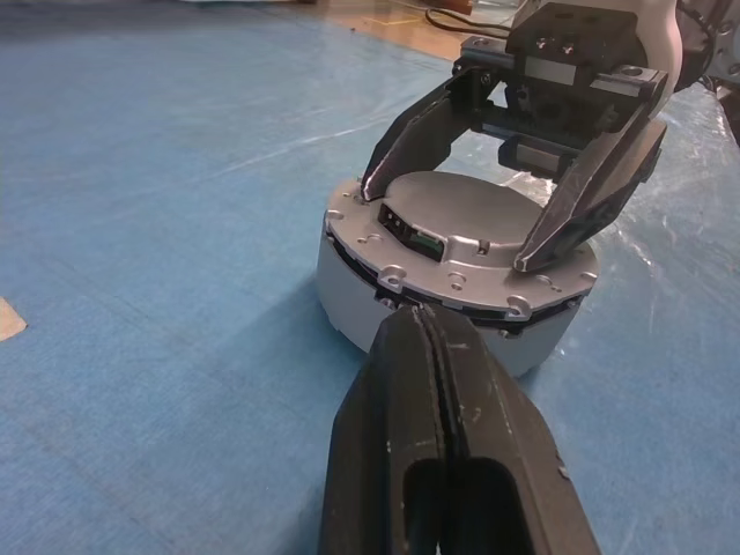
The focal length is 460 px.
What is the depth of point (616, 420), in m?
0.15
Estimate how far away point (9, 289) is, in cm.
15.4
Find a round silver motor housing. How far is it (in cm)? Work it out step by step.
Pixel: (441, 239)
Edge pixels: (320, 247), (587, 292)
Size in pixels = √((587 − 320)² + (292 − 247)²) = 271 px
True size ≈ 8.2 cm
Distance = focal length × true size ÷ size in pixels = 460 × 8.2 ÷ 271 = 13.9 cm
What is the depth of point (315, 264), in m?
0.20
